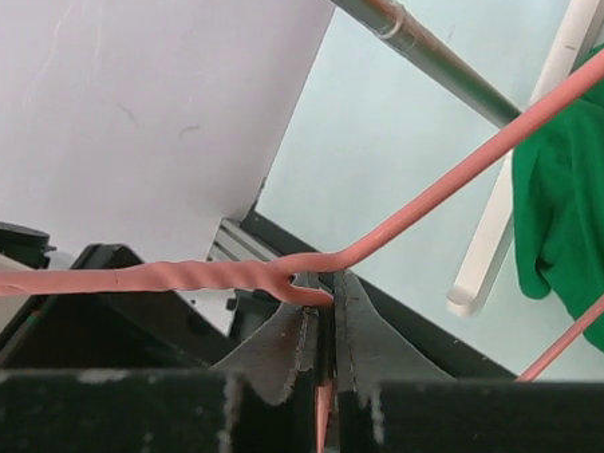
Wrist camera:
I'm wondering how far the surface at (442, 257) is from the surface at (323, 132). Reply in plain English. Approximately 0.288 meters.
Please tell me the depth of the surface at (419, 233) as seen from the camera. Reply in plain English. The depth is 0.586 meters.
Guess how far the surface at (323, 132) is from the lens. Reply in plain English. Roughly 0.756 meters.
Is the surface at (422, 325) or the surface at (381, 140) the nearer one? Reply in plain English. Pretty sure it's the surface at (422, 325).
